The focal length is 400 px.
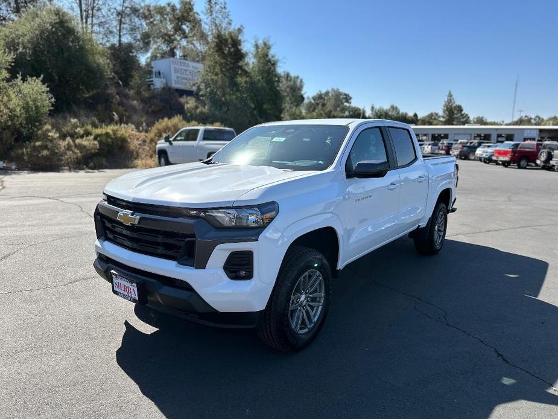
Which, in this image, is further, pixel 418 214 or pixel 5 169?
pixel 5 169

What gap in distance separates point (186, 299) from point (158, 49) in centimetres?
5281

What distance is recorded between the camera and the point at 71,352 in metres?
3.24

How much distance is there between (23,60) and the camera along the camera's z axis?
25.7 metres

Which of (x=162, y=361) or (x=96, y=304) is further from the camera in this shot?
(x=96, y=304)

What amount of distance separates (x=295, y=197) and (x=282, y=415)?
157 centimetres

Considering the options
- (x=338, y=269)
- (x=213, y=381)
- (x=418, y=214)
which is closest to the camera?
(x=213, y=381)

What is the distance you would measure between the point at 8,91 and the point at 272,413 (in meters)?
21.6

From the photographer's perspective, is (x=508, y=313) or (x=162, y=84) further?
(x=162, y=84)

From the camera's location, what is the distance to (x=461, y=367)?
3.23 m

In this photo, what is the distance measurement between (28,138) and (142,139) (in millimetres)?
6328

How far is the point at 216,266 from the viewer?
2.80m

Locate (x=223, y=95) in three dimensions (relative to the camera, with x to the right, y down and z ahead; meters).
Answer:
(-4.59, -9.46, 32.72)

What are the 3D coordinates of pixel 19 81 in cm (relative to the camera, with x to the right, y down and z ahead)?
(-1297, -641, 1977)

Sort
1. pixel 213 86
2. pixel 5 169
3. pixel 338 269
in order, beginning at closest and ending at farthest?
pixel 338 269, pixel 5 169, pixel 213 86

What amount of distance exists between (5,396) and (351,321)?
291 cm

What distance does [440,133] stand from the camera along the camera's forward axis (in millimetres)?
72625

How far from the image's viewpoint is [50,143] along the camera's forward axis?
59.7 feet

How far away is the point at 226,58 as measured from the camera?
108 feet

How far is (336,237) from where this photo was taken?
372cm

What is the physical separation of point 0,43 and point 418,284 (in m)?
23.8

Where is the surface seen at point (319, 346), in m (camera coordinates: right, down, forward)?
(0.36, 1.22, 3.50)

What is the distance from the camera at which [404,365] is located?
3230 millimetres
